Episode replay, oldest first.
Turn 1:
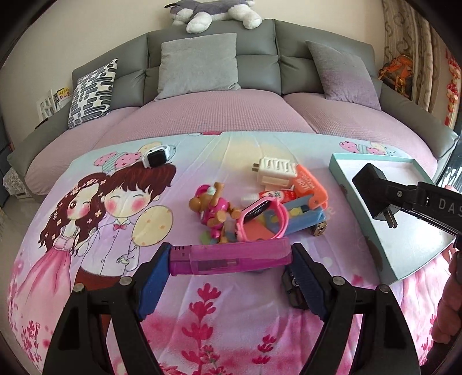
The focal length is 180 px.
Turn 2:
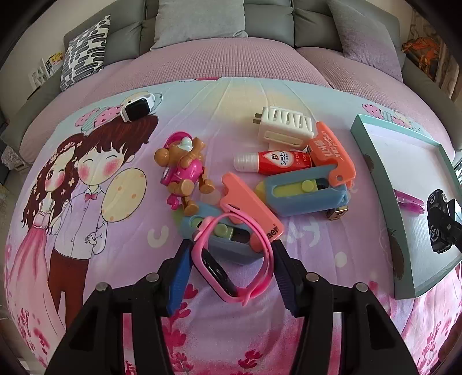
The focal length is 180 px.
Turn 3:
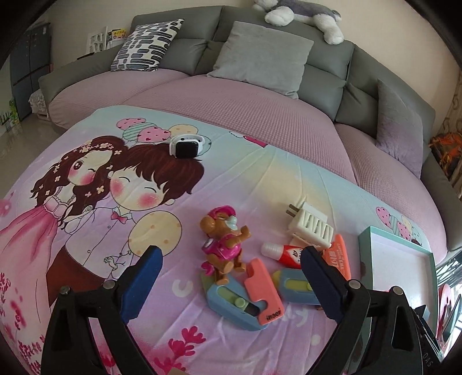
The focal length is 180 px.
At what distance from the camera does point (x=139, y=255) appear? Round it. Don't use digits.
Seventeen centimetres
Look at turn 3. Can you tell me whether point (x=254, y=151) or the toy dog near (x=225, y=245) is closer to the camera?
The toy dog near (x=225, y=245)
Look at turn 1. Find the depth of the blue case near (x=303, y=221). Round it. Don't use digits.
Nineteen centimetres
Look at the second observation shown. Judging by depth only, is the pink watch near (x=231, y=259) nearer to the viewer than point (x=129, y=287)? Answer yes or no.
No
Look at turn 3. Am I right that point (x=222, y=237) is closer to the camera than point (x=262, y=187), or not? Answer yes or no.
Yes
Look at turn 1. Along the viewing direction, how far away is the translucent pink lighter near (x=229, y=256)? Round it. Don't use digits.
Eleven centimetres
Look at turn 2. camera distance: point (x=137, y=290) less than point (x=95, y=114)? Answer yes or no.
Yes
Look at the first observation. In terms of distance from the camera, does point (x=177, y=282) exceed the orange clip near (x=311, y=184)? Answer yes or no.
No
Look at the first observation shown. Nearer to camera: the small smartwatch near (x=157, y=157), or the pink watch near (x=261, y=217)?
The pink watch
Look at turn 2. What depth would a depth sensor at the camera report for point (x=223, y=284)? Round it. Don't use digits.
Eleven centimetres
